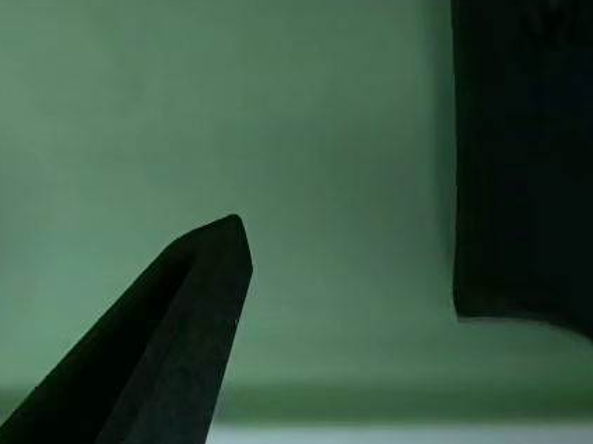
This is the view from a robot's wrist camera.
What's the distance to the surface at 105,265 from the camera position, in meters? about 0.245 meters
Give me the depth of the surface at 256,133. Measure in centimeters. about 22.0 centimeters
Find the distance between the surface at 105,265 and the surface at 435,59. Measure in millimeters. about 100 millimeters
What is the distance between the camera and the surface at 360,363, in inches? about 9.5 inches
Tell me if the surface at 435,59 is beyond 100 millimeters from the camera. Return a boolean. true
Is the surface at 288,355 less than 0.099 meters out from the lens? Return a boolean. false
